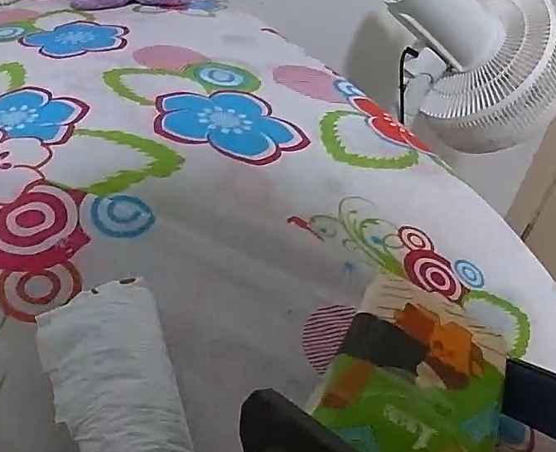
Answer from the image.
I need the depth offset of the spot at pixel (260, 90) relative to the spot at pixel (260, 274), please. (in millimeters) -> It's 133 millimeters deeper.
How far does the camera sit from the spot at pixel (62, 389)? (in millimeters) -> Roughly 119 millimeters from the viewpoint.
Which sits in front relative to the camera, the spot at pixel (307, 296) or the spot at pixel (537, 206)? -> The spot at pixel (307, 296) sits closer.
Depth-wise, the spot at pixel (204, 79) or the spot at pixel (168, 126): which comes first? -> The spot at pixel (168, 126).
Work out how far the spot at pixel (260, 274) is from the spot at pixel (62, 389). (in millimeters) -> 85 millimeters or so.
